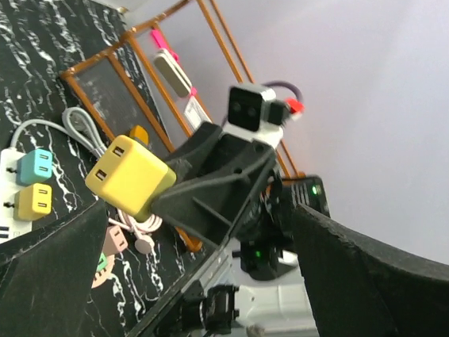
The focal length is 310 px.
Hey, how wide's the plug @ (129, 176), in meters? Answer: 0.043 meters
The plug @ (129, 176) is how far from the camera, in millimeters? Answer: 188 millimeters
